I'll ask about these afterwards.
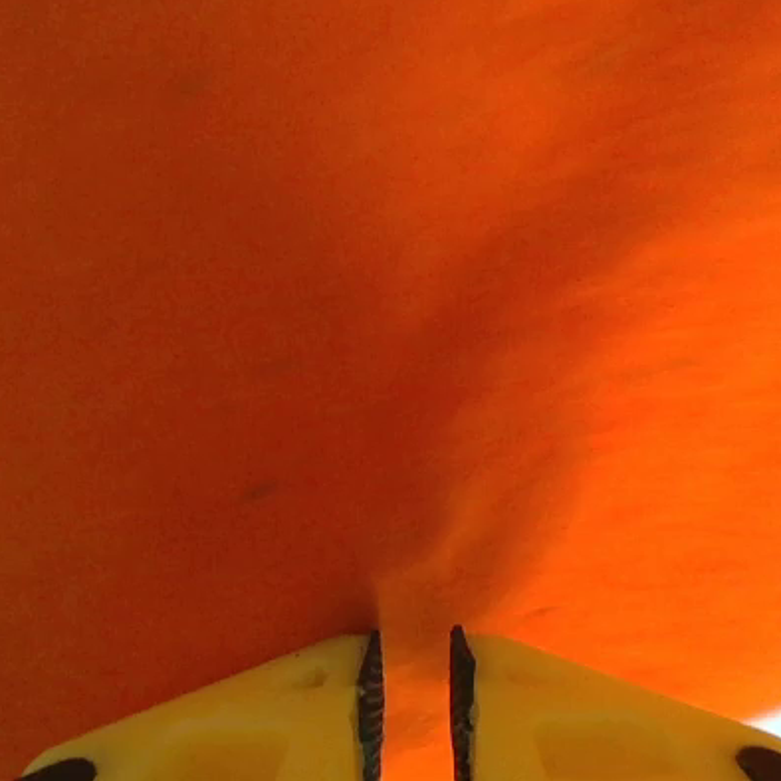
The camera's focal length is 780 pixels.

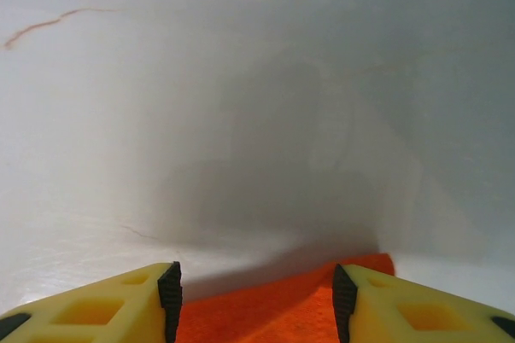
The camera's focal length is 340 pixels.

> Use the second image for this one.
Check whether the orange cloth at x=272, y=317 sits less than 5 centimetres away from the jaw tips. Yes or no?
yes
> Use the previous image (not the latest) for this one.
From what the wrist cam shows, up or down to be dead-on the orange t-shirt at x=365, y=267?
up
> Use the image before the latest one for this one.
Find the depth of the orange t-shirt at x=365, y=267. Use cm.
8.4
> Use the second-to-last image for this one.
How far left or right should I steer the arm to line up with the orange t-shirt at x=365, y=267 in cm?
0.6 left
